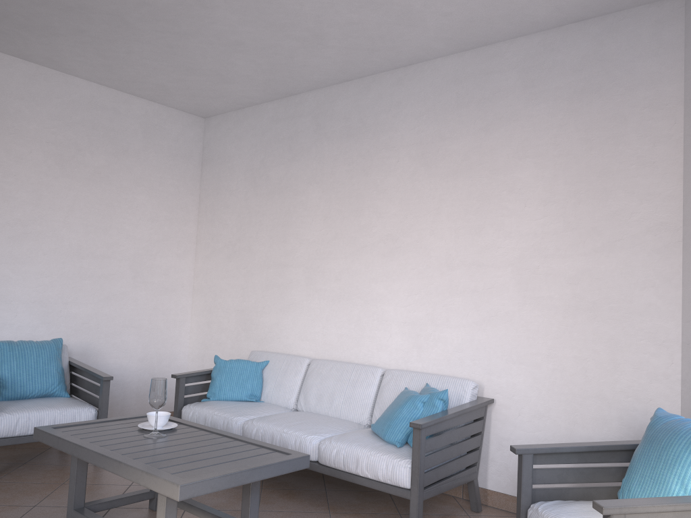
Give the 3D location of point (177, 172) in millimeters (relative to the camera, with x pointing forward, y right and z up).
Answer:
(5586, -1572, 809)

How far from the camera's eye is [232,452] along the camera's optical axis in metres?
2.77

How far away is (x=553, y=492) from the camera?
2.60 m

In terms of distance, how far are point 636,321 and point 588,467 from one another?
94 cm

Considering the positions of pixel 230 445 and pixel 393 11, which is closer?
pixel 230 445

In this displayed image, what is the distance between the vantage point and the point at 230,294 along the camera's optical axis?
17.5ft

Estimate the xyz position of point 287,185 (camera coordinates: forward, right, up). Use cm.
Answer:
(500, -49, 61)

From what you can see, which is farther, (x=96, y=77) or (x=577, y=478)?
(x=96, y=77)

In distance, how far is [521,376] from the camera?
355 centimetres

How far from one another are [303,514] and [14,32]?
144 inches

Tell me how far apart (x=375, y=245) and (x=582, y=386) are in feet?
5.58

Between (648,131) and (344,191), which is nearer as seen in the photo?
(648,131)

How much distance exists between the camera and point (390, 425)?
11.0 feet

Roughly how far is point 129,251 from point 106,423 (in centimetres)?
227

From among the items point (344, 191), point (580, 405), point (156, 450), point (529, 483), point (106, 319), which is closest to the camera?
point (529, 483)

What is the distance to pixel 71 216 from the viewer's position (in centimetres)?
483

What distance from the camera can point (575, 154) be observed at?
3.47 m

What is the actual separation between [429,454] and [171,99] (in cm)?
383

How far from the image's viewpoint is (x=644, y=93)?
10.7 feet

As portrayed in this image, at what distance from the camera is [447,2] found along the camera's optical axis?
11.1ft

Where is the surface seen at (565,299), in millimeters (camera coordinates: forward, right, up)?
(3428, 1262, -234)

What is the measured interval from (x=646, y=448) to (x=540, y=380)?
1.13 m

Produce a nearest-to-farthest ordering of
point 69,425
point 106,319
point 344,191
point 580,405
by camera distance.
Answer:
point 69,425 < point 580,405 < point 344,191 < point 106,319
